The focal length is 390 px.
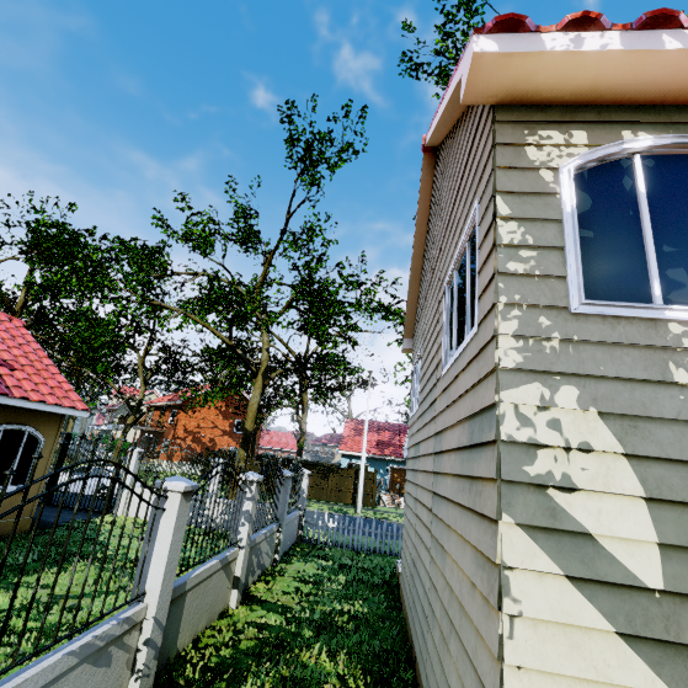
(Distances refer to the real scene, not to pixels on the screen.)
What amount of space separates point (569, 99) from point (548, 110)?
180 millimetres

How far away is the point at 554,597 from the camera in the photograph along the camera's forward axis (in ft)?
8.02

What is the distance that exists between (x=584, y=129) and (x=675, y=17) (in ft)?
3.05

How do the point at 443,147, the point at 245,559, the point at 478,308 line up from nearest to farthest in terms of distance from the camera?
the point at 478,308, the point at 443,147, the point at 245,559

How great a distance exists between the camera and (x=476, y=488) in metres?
3.17

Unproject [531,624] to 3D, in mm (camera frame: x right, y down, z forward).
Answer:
(1097, 1646, 2421)

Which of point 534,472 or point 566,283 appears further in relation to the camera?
point 566,283

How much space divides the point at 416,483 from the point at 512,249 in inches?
217

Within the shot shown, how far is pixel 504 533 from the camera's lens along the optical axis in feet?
8.41

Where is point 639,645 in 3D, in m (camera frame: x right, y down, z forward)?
(1.67, 1.71, 2.36)

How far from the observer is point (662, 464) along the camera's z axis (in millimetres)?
2615

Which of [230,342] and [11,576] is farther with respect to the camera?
[230,342]

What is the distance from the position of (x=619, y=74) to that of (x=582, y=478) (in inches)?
125

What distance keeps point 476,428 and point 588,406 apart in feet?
2.75

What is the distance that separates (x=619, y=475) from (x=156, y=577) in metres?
4.90

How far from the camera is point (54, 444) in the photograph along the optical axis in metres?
11.2

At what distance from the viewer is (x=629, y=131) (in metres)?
3.35

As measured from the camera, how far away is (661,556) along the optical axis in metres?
2.47

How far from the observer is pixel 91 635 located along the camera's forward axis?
12.3ft

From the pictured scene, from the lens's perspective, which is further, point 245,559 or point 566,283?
point 245,559

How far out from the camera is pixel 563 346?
9.43ft

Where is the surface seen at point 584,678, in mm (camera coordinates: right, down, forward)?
(1346, 1878, 2336)

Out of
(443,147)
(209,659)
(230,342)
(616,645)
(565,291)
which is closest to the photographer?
(616,645)
